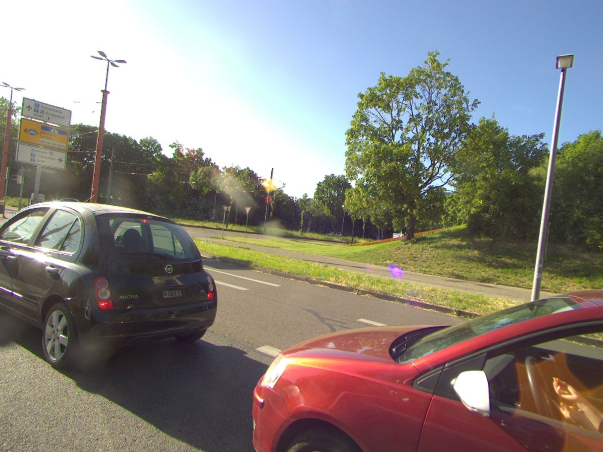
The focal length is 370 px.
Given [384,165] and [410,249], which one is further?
[410,249]

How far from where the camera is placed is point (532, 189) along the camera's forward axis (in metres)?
19.5

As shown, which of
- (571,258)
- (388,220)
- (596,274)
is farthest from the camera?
(388,220)

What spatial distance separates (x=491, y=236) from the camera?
20959 mm

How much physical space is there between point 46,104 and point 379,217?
30.8m

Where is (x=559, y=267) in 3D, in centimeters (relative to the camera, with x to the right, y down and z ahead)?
(1143, 176, 1597)

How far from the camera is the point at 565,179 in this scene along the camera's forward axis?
1834cm

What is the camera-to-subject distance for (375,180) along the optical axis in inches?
809

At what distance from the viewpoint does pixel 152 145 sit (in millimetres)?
76068

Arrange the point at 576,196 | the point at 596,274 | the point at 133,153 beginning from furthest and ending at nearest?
the point at 133,153 → the point at 576,196 → the point at 596,274

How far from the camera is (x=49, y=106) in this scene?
20.9 m

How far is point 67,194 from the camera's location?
6637 cm

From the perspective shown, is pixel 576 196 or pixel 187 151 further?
pixel 187 151

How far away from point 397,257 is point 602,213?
388 inches

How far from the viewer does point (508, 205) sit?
19.3 m

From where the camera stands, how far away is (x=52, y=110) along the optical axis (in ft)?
68.8

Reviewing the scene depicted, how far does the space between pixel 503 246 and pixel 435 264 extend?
12.7 feet

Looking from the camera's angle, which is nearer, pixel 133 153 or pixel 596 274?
pixel 596 274

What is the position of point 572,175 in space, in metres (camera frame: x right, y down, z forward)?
(14.79, -2.65, 19.76)

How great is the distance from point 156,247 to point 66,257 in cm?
81

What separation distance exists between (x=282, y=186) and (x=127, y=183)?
28.5m

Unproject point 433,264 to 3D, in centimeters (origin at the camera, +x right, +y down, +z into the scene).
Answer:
(683, 191, 1894)

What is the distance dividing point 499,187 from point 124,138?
6540 centimetres
